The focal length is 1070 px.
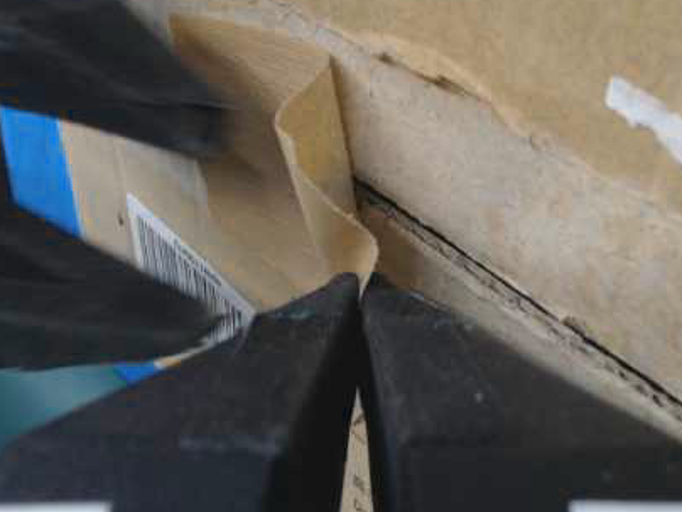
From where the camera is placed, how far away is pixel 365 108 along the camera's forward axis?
0.553 ft

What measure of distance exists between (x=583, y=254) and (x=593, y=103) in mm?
21

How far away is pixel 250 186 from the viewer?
20.3 centimetres

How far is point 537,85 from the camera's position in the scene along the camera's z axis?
13.6cm

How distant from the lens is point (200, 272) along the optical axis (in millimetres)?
237

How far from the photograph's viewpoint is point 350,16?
0.534 ft

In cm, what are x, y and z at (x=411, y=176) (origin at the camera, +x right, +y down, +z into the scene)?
(1.1, -1.2, 16.3)

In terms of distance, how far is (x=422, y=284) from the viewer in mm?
170

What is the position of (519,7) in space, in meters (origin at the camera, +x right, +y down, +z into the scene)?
(0.022, -0.031, 0.134)

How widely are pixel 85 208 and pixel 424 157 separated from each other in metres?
0.151

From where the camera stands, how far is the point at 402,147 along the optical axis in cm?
16.3

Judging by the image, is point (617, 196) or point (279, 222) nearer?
point (617, 196)

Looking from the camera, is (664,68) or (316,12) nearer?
(664,68)

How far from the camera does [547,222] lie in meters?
0.143

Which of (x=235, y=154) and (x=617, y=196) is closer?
(x=617, y=196)

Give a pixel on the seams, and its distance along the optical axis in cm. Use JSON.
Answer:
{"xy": [573, 332], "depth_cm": 14.5}

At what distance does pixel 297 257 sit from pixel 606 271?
74 millimetres
